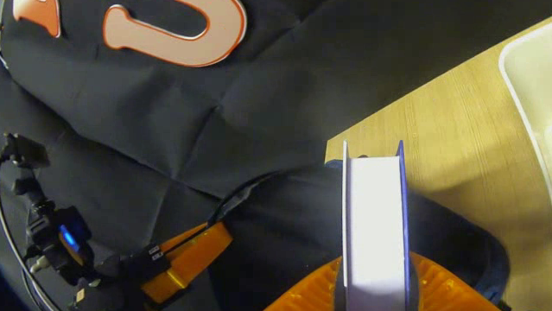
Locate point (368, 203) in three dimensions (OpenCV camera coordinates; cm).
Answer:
(4.5, 2.8, 13.2)

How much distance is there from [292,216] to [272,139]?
19.32 inches

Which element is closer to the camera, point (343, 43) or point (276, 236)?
point (276, 236)

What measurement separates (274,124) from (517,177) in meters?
0.557

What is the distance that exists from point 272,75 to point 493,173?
45.4 centimetres

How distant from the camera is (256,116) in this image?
672mm

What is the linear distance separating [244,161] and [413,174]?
48.0cm

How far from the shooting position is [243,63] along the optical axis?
0.523m

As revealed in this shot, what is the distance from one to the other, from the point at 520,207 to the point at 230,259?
1.237ft

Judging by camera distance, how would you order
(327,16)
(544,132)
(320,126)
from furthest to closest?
(320,126) → (327,16) → (544,132)

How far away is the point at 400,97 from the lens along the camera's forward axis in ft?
1.877

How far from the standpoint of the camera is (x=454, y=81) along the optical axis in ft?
1.454

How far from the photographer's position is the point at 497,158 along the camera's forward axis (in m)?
0.317

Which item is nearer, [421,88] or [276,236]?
[276,236]

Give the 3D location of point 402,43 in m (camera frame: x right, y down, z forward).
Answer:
(0.213, -0.230, 0.418)

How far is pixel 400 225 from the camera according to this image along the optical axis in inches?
4.73

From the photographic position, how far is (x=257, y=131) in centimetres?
72.9

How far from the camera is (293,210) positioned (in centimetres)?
28.2

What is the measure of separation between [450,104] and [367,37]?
218mm

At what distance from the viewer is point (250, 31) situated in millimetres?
440

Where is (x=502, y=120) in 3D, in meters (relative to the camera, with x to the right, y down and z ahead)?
(0.352, -0.062, 0.325)

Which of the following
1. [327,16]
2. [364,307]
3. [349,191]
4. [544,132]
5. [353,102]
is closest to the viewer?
[364,307]

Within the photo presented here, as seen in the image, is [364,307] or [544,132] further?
[544,132]
